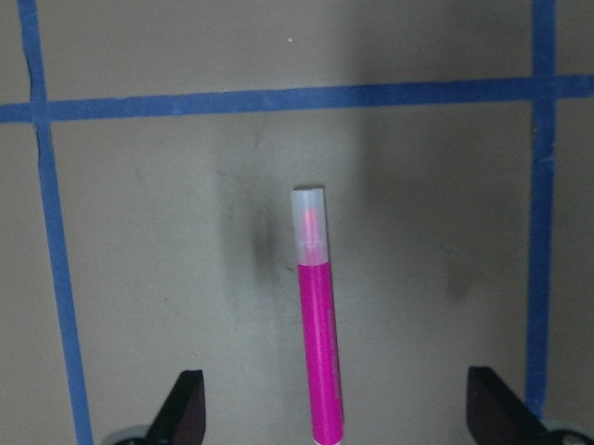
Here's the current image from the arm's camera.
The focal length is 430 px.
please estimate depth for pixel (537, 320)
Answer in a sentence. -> The range from the camera to pixel (537, 320) is 7.9 in.
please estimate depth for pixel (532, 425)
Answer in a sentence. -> The range from the camera to pixel (532, 425) is 4.2 in.
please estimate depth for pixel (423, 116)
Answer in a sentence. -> The range from the camera to pixel (423, 116) is 7.3 in.
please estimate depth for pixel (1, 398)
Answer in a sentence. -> The range from the camera to pixel (1, 398) is 9.4 in.
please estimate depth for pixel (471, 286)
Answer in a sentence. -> The range from the camera to pixel (471, 286) is 7.8 in.
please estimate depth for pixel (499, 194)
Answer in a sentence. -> The range from the camera to pixel (499, 194) is 7.4 in.
